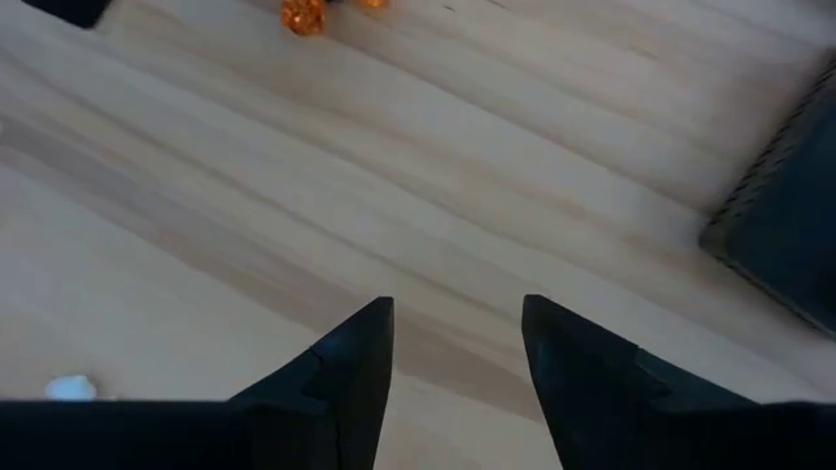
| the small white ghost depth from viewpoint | 22.2 cm. |
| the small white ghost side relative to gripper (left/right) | Left. |
